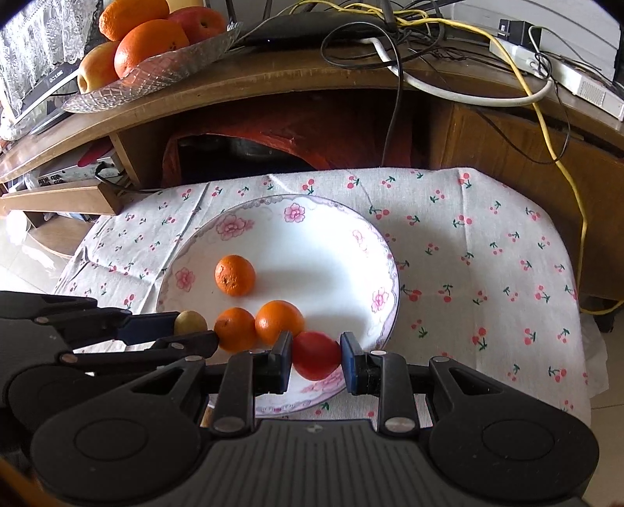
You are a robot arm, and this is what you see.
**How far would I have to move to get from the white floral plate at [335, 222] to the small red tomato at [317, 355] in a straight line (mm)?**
Taking depth into account, the white floral plate at [335, 222] and the small red tomato at [317, 355] are 136 mm apart.

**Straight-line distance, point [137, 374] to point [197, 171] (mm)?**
The segment joining point [137, 374] and point [197, 171] has a length of 351 mm.

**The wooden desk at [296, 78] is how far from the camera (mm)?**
The distance between the camera and the wooden desk at [296, 78] comes out to 213 mm.

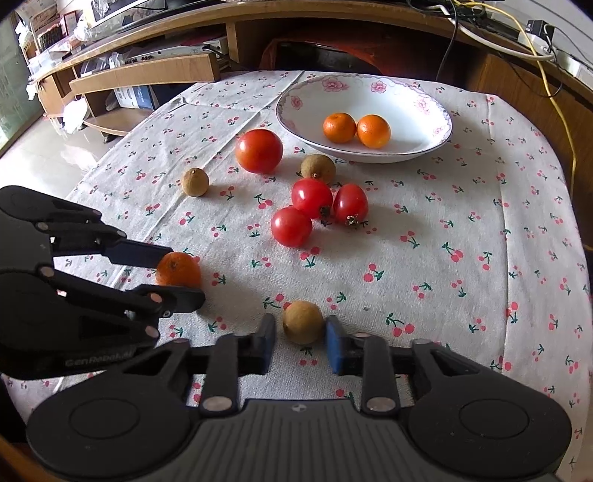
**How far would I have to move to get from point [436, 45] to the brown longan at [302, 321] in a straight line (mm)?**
Taking depth into account, point [436, 45] and the brown longan at [302, 321] are 575 mm apart.

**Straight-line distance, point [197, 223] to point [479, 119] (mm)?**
The segment joining point [197, 223] and point [479, 119] has a length of 365 mm.

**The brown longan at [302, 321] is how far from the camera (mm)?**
The distance between the camera and the brown longan at [302, 321] comes out to 135 mm.

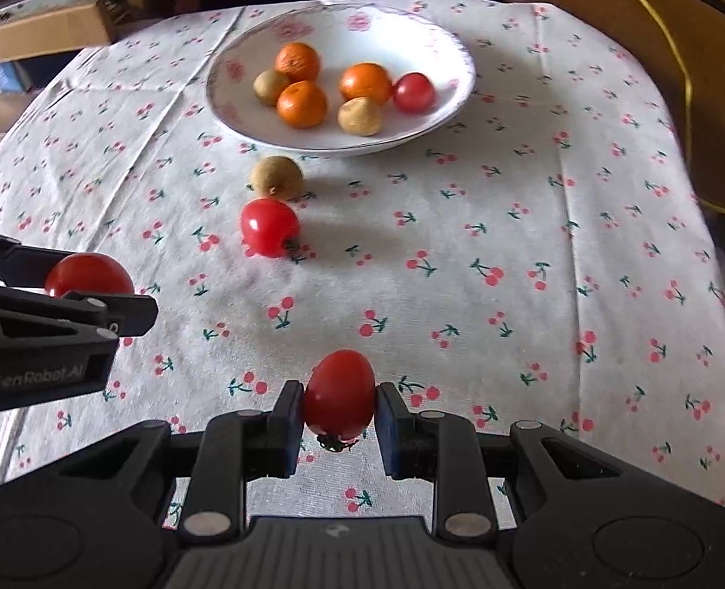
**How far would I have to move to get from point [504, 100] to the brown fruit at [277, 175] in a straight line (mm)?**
Taking depth into account, point [504, 100] and the brown fruit at [277, 175] are 185 mm apart.

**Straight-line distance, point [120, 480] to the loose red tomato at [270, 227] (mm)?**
The segment joining point [120, 480] and the loose red tomato at [270, 227] has a length of 172 mm.

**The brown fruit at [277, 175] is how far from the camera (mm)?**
The distance between the camera and the brown fruit at [277, 175] comes out to 239 mm.

